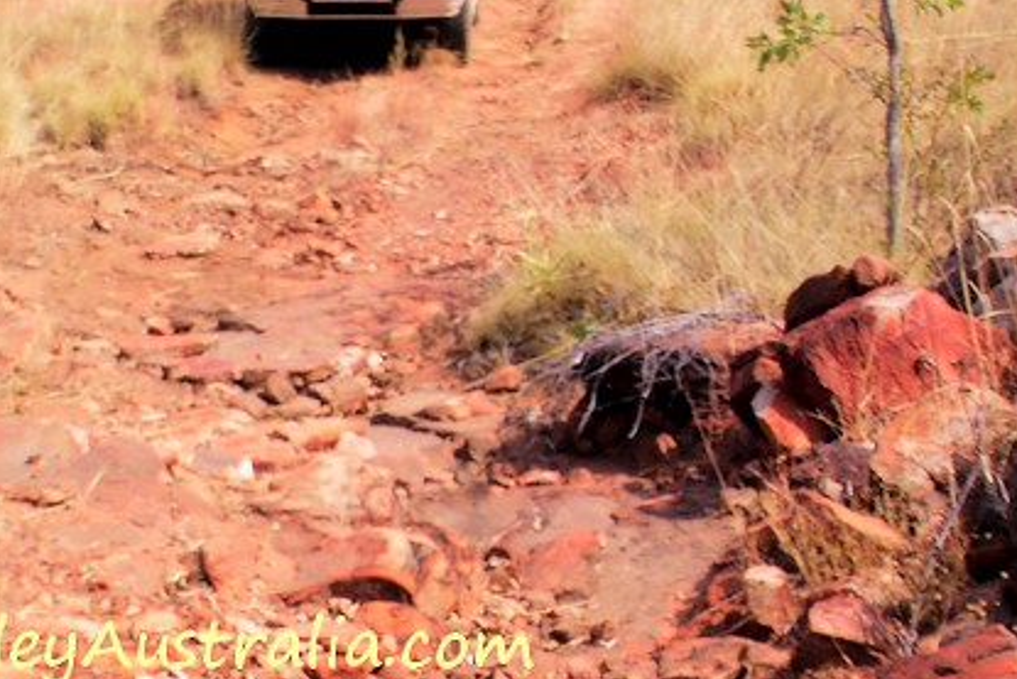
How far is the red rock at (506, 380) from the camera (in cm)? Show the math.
Opposite edges: (481, 380), (525, 380)
Actual size ≈ 16.0 cm
Apparent size = 525 - 481 = 44 px
Focal length ≈ 1530 px
Distance from the camera = focal length × actual size / apparent size = 1530 × 16.0 / 44 = 556.4 cm
